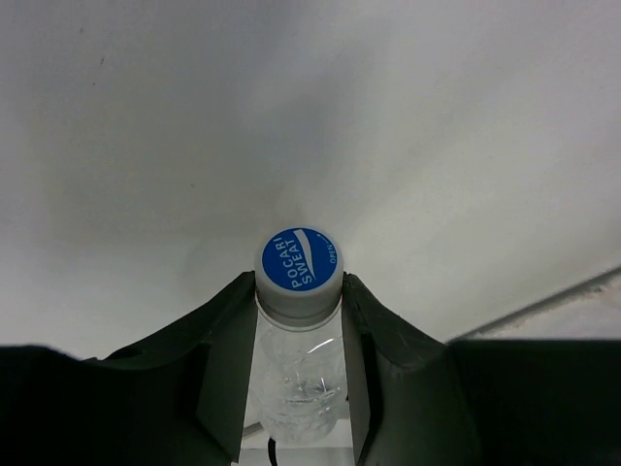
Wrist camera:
Prompt: Estimate the distance between the camera and the point at [400, 326]. In millimetres, please.
Response: Approximately 90 millimeters

Prompt: Let me know the depth of the point at [22, 255]. In millimetres, please.
Response: Approximately 163 millimeters

Prompt: Is it the point at [82, 100] or the point at [357, 234] that's closer to the camera?
Response: The point at [82, 100]

Prompt: What's the distance from my viewpoint to the point at [145, 81]? In millimetres, please.
Response: Approximately 108 millimeters

